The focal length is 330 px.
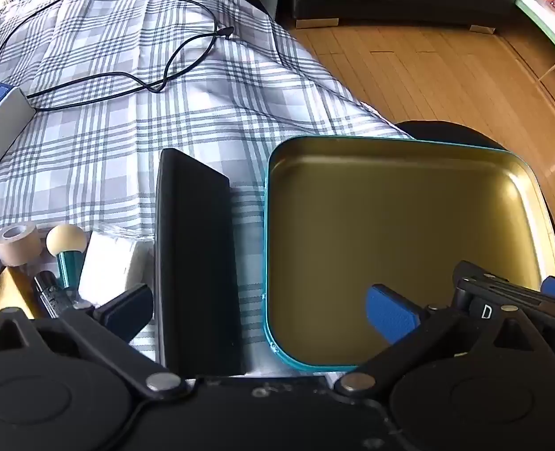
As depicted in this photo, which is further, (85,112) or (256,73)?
(256,73)

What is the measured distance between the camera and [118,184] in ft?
0.975

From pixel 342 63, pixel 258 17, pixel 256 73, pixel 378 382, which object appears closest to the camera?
pixel 378 382

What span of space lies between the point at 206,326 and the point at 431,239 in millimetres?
214

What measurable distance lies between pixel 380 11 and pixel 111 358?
1.249m

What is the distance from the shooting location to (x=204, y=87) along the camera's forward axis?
1.150 feet

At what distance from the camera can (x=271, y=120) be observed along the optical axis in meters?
0.340

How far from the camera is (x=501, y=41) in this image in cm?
105.5

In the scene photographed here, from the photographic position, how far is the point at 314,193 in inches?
12.06

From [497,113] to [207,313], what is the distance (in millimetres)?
1097

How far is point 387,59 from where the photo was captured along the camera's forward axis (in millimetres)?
945

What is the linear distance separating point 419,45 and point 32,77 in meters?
1.167

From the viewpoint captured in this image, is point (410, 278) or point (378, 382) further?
point (410, 278)

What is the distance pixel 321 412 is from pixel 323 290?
0.218 metres

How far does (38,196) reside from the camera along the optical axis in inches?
11.53

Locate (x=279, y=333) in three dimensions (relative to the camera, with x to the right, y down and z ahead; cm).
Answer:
(0.2, 8.5, 25.2)

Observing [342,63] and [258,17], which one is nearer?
[258,17]

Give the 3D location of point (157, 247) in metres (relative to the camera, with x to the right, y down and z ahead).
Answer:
(-0.078, 0.015, 0.208)

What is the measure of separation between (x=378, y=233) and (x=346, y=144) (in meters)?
0.091

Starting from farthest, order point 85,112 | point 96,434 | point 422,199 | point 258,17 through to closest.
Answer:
point 258,17, point 85,112, point 422,199, point 96,434

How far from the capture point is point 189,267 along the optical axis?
0.214 metres

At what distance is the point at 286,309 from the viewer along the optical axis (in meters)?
0.261

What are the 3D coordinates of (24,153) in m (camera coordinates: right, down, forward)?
(-0.311, -0.085, 0.315)
